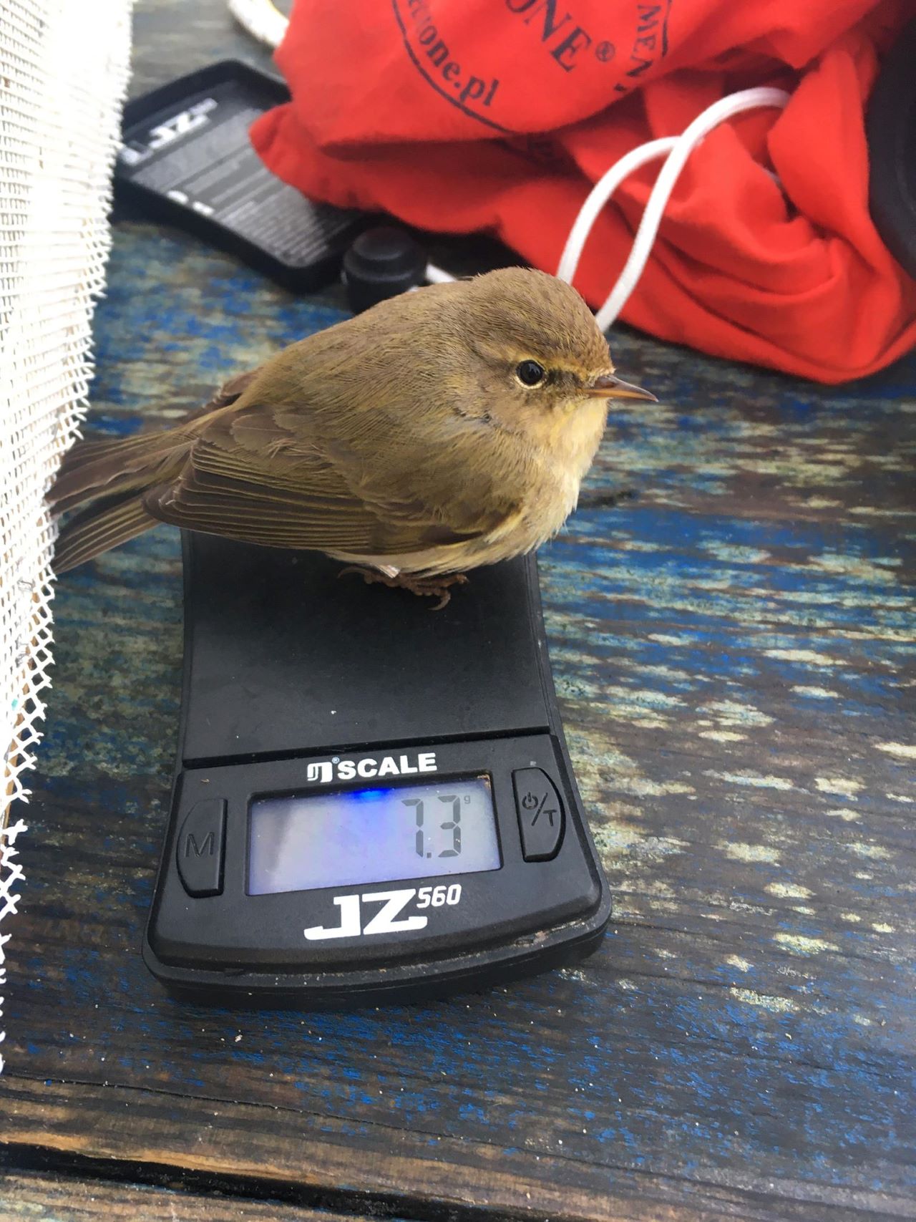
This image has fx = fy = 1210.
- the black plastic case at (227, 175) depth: 0.293 meters
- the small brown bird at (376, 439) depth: 0.225 meters
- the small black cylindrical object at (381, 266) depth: 0.264 meters
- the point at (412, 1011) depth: 0.182 meters
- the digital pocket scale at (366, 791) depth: 0.190 meters
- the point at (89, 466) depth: 0.225 meters
